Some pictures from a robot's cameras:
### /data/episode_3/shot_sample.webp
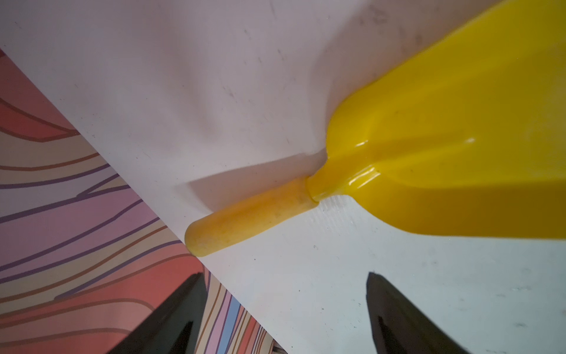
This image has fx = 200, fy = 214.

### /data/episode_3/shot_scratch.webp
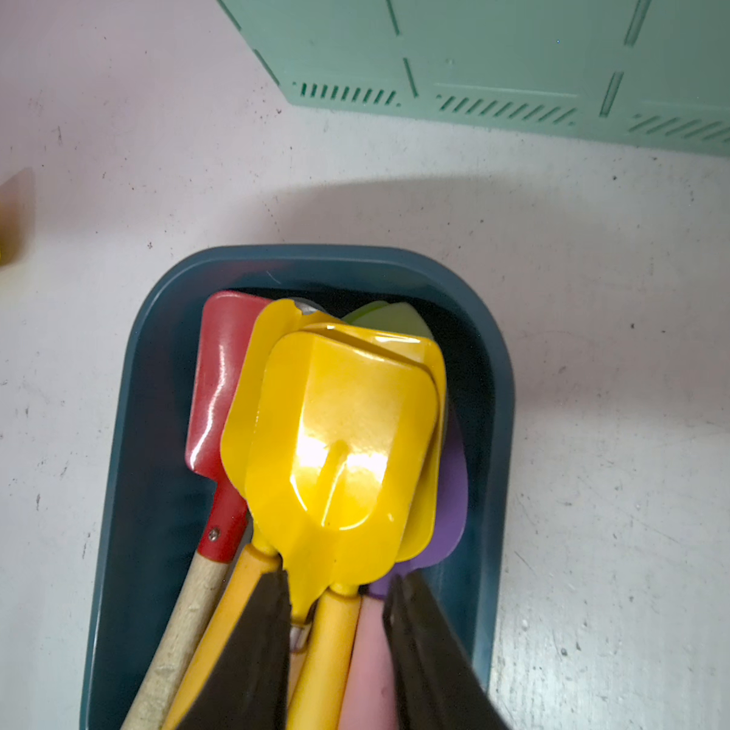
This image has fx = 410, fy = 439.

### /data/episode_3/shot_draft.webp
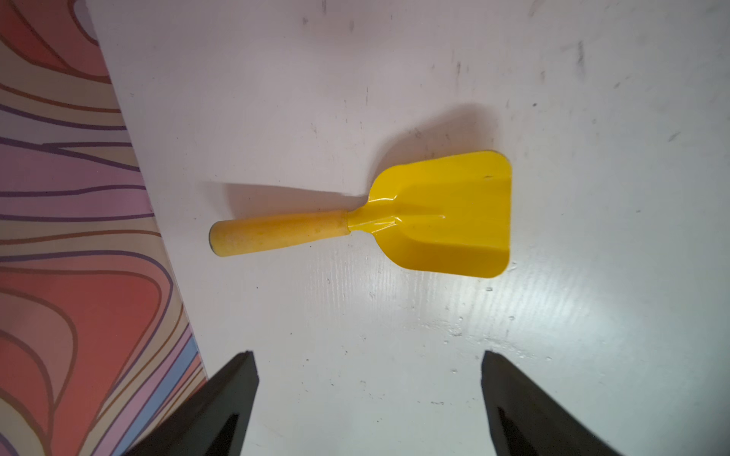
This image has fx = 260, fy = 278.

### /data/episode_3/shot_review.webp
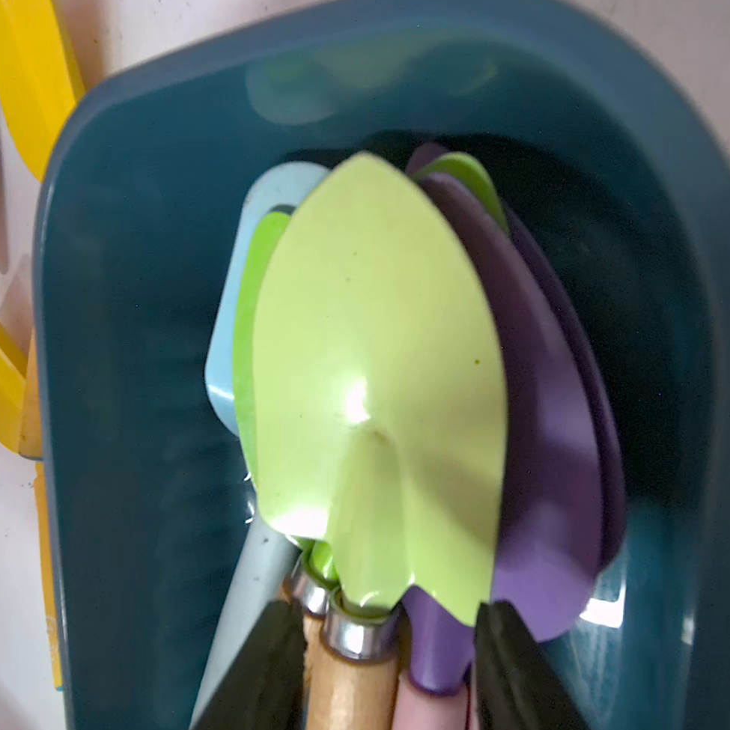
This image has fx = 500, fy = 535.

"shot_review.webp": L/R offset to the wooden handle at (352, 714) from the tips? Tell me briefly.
That's 1.2cm to the left.
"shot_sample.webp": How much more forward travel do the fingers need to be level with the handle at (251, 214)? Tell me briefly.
3.3cm or so.
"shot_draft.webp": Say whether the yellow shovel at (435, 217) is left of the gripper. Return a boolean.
false
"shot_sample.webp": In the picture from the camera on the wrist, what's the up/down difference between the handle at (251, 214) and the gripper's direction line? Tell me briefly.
1.4cm up in the tool frame.
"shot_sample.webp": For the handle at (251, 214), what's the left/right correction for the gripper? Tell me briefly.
About 2.0cm to the left.
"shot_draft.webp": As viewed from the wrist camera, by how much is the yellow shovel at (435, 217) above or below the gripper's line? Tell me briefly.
I'd say 1.9cm up.
